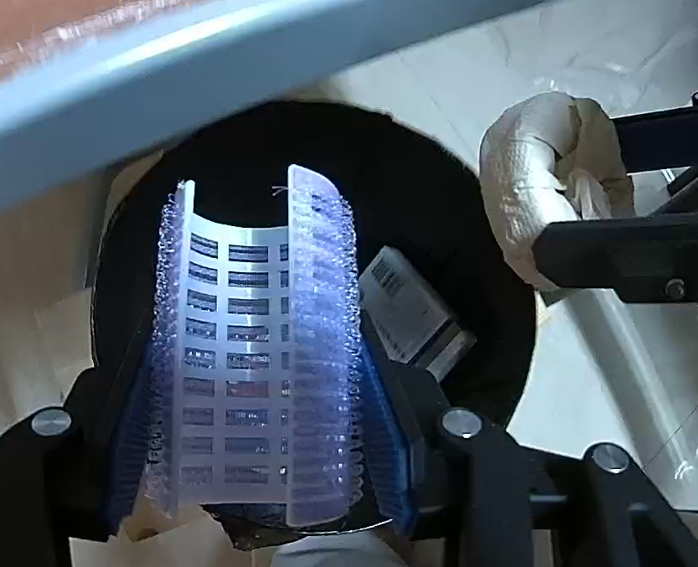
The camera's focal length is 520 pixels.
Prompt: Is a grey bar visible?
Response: yes

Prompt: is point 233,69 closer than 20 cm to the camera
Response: yes

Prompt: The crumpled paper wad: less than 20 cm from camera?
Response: yes

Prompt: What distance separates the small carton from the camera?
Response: Approximately 33.6 cm.

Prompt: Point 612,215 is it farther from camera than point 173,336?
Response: yes

